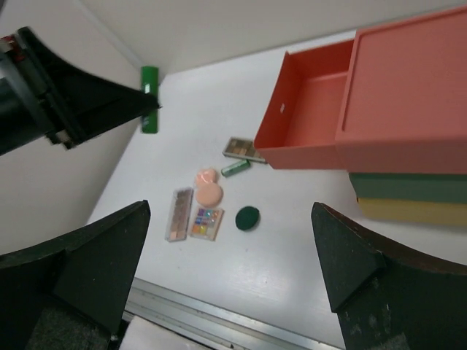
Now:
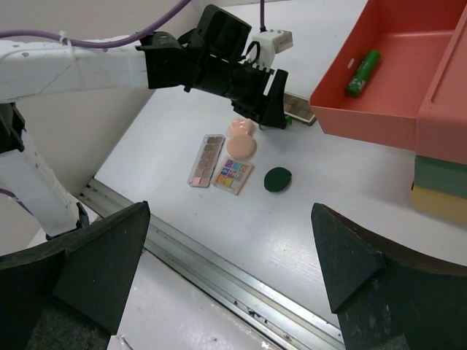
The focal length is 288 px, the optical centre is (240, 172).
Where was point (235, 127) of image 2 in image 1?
[200, 177]
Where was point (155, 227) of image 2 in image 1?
[141, 289]
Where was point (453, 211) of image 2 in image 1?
[396, 212]
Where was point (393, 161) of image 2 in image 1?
[342, 180]
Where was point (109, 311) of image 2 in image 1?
on the gripper
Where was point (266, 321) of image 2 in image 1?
out of view
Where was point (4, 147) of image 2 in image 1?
moved
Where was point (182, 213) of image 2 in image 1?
[164, 270]
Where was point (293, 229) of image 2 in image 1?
[270, 260]
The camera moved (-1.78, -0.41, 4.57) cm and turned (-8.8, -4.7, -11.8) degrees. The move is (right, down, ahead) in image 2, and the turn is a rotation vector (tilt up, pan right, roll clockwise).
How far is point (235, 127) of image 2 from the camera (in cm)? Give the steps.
Match in image 1: (200, 177)
Lens distortion: small
Without the rotation = (200, 177) rotated by (8.8, 4.7, 11.8) degrees = (228, 127)
Disparity in x = 228 - 235 = -7 px, too small to triangulate
Depth ~ 63.8 cm
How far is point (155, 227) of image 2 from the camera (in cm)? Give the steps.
Match in image 1: (141, 289)
Lens distortion: small
Without the rotation = (141, 289) rotated by (8.8, 4.7, 11.8) degrees = (154, 220)
Disparity in y = 220 - 227 = -7 px, too small to triangulate
Depth ~ 62.1 cm
